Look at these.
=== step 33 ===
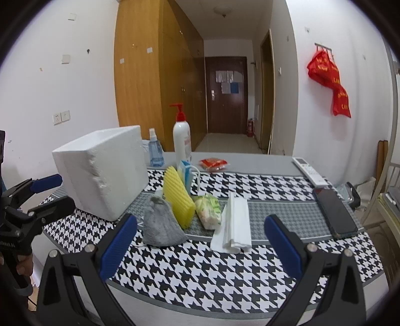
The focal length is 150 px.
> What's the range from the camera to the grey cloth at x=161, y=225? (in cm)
23.4 cm or so.
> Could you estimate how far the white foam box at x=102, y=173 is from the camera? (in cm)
Around 23.7 cm.
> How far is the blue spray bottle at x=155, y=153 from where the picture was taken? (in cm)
It's roughly 48.9 cm from the lens.
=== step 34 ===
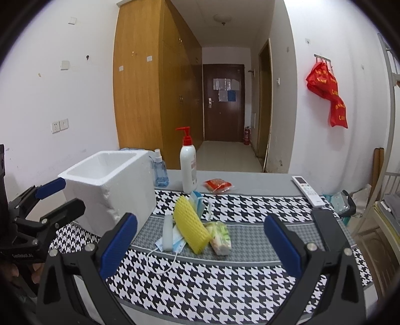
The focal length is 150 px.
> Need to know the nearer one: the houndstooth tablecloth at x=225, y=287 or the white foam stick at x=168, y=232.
Looks like the houndstooth tablecloth.
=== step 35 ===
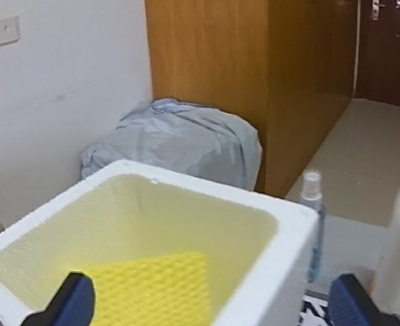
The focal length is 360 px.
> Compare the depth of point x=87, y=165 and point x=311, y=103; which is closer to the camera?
Closer: point x=87, y=165
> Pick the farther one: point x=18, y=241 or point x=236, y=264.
Point x=236, y=264.
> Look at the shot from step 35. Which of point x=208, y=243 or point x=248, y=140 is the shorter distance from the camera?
point x=208, y=243
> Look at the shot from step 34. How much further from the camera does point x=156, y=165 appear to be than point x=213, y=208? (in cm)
It's 8.1 cm deeper.
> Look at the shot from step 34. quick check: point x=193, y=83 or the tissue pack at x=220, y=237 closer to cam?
The closer one is the tissue pack at x=220, y=237.
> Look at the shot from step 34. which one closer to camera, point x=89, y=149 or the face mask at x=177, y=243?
The face mask at x=177, y=243, I think.
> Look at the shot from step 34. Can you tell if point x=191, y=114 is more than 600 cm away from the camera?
no
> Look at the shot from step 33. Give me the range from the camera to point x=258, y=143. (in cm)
It's 293.4 cm away.
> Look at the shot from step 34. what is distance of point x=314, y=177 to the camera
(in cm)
Point x=314, y=177 sits about 125.5 cm away.
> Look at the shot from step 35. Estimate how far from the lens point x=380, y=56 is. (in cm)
323.3 cm.
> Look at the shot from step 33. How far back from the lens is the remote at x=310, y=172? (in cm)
Somewhere near 38.1 cm.
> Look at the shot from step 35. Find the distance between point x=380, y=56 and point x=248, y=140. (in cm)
Approximately 267.0 cm.
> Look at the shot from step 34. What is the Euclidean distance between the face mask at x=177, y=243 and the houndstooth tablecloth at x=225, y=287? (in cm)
13.6 cm or so.
